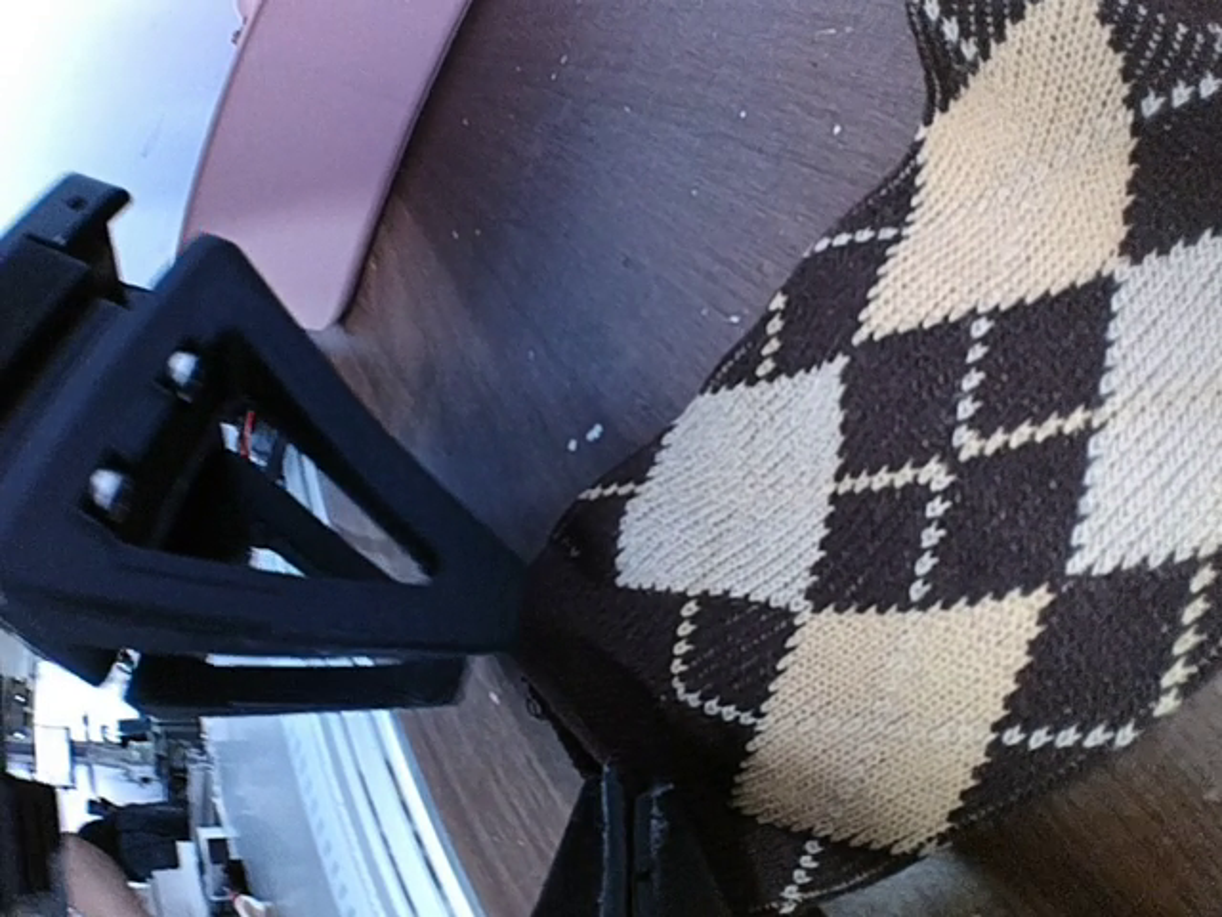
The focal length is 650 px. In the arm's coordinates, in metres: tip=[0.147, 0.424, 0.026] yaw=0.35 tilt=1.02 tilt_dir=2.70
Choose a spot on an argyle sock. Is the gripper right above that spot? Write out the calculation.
Argyle sock: pixel (917, 478)
Going straight down, the gripper lands at: (651, 796)
Offset right in the picture ≈ 0.047 m
Offset up in the picture ≈ 0.045 m
Picture right, in the arm's axes = (cos(yaw), sin(yaw)) = (cos(0.35), sin(0.35)) = (0.939, 0.343)
Picture up, in the arm's axes = (-sin(yaw), cos(yaw)) = (-0.343, 0.939)
Move = offset right · picture right + offset up · picture up = 0.047 · (0.939, 0.343) + 0.045 · (-0.343, 0.939) = (0.029, 0.058) m
Target = tip + move = (0.147, 0.424) + (0.029, 0.058) = (0.176, 0.482) m
Length of the move = √(0.029² + 0.058²) = 0.065 m
Lined up (within 0.02 m)? 0.065 ≥ 0.02, so no
